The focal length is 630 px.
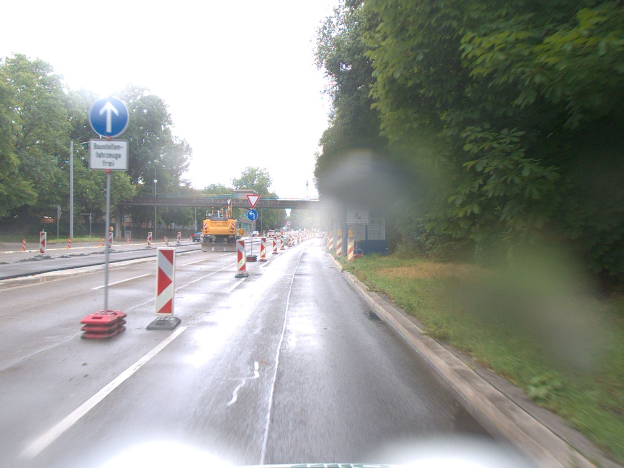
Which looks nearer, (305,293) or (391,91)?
(391,91)

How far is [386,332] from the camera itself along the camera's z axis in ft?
33.3

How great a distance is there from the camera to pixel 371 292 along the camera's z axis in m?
15.0

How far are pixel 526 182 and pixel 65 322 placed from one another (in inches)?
310

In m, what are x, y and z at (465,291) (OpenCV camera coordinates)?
(3.10, 1.11, 12.72)

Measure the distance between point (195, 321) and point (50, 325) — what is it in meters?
2.42

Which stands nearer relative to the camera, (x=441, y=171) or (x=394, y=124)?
(x=441, y=171)

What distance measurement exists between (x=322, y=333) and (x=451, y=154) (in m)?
4.10

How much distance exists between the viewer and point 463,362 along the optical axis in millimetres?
7184

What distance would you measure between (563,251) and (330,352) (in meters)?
4.49

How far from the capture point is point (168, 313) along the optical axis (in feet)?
34.1

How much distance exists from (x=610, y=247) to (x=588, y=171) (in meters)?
1.22

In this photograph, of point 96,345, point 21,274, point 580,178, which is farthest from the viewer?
point 21,274

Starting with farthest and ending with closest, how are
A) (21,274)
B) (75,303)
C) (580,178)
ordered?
(21,274) → (75,303) → (580,178)

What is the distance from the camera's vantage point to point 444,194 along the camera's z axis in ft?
36.2

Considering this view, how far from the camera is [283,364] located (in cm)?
756

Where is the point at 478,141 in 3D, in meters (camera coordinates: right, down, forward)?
(2.70, -1.43, 10.22)

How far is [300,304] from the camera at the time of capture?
14.2 m

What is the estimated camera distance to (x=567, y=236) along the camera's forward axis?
32.4 ft

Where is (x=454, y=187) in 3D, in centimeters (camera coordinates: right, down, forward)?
(247, -76, 1094)

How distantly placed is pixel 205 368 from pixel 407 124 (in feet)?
20.3

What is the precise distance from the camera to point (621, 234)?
9826 mm

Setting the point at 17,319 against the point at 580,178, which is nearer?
the point at 580,178
